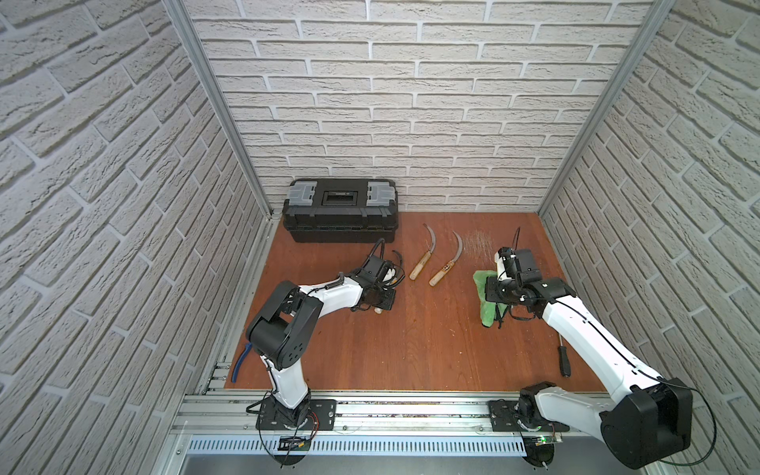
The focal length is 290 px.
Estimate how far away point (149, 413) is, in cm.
66.5
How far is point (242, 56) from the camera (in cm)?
80.6
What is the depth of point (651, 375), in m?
0.423
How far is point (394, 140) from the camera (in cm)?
102.0
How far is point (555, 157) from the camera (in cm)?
107.6
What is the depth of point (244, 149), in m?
1.021
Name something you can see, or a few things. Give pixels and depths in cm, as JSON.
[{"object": "black plastic toolbox", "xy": [341, 210], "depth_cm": 99.8}]
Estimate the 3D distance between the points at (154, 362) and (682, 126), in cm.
134.2
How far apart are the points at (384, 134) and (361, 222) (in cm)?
31.8
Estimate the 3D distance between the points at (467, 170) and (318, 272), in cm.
69.2
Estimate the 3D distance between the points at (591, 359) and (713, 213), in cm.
43.6
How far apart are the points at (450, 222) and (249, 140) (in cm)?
82.2
